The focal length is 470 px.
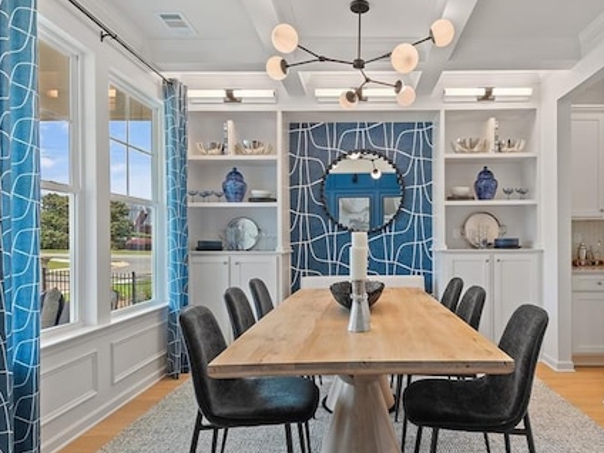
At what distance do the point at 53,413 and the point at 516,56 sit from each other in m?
3.93

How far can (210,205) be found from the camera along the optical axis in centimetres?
476

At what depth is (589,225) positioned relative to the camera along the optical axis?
4.36m

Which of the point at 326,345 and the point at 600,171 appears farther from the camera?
the point at 600,171

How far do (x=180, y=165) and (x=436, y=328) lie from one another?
291cm

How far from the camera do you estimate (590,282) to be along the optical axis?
397cm

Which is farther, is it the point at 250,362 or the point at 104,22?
the point at 104,22

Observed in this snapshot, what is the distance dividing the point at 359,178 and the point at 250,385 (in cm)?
320

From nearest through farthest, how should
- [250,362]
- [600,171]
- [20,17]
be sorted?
1. [250,362]
2. [20,17]
3. [600,171]

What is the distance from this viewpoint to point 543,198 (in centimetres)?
423

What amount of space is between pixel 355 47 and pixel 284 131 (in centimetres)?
141

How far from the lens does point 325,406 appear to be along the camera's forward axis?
307cm

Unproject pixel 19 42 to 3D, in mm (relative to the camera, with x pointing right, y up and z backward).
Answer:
(-1286, 847, -2370)

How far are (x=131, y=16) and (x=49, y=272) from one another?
1.84 metres

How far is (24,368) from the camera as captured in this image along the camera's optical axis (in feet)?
7.56

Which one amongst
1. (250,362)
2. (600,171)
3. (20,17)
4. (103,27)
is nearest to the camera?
(250,362)

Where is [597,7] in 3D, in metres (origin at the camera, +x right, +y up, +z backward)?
(1.98, 1.47, -2.97)

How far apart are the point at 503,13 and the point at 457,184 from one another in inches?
80.6

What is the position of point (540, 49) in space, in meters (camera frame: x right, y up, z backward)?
(1.87, 1.39, -3.50)

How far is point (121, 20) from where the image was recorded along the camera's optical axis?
349cm

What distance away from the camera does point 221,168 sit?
512 centimetres

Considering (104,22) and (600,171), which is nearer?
(104,22)

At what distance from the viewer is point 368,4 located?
9.92ft
